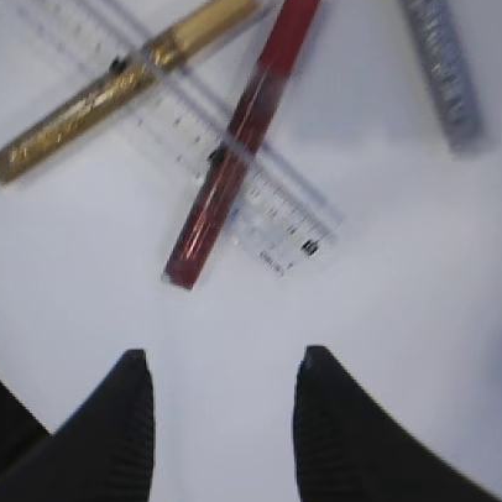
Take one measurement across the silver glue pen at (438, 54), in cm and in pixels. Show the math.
Real size ≈ 1.5 cm
Endpoints: (419, 61), (461, 47)
Size in pixels = √((461 - 419)² + (61 - 47)²) = 44 px
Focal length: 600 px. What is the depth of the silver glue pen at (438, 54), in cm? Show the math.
Distance from the camera = focal length × real size / size in pixels = 600 × 1.5 / 44 = 20.5 cm
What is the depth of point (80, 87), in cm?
24.3
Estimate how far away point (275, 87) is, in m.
0.22
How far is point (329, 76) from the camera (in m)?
0.23
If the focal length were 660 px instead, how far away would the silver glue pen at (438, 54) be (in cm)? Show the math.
Distance from the camera = focal length × real size / size in pixels = 660 × 1.5 / 44 = 22.5 cm
